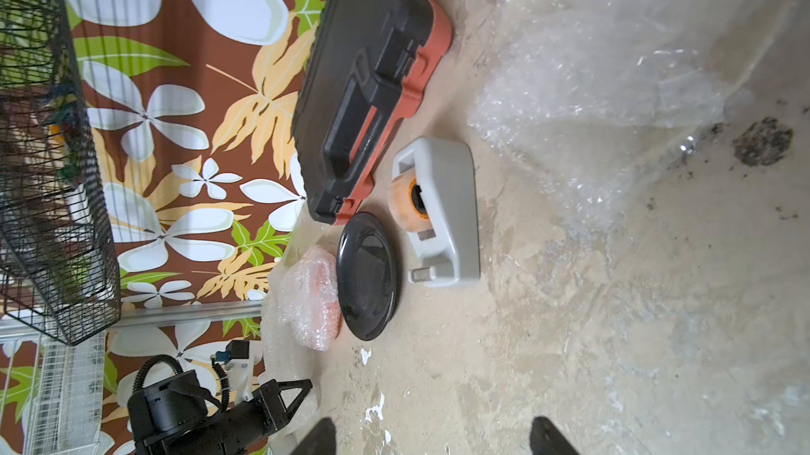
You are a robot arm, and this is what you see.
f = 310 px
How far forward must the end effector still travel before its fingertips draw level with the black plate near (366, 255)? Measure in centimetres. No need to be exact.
30 centimetres
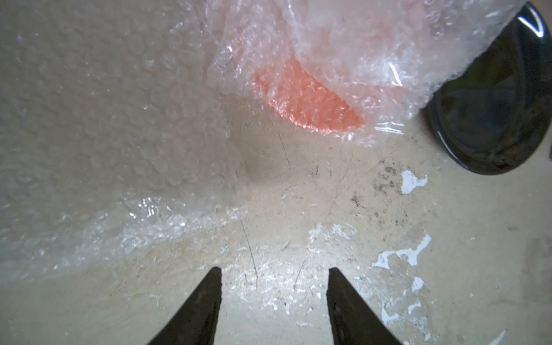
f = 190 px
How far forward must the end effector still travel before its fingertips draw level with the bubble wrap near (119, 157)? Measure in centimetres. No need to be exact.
6 centimetres
